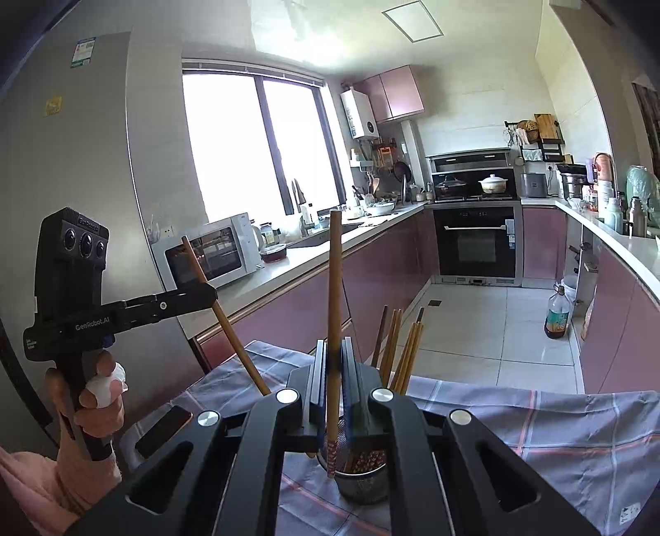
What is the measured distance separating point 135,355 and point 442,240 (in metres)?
2.394

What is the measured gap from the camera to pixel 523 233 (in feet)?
5.517

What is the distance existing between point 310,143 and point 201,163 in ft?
3.802

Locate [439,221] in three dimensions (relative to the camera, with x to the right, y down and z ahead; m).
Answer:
(1.003, -0.591, 2.147)

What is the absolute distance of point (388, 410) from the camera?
0.234 feet

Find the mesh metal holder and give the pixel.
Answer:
[364, 478]

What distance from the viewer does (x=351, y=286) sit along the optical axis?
130.3 centimetres

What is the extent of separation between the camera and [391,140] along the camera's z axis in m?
2.519

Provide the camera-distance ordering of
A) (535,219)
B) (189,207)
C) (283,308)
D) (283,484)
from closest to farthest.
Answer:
(283,484), (283,308), (189,207), (535,219)

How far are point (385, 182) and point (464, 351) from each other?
75.87 inches

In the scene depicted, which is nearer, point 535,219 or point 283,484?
point 283,484

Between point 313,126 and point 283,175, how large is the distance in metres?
0.751

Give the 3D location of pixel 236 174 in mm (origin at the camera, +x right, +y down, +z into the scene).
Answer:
(-632, -738, 1480)

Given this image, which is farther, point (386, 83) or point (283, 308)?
point (386, 83)

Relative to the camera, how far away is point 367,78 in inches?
82.77

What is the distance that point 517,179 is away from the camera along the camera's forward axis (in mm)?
1880

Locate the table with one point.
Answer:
[557,445]

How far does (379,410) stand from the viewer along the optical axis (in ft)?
0.243

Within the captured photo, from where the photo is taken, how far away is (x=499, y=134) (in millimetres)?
1817
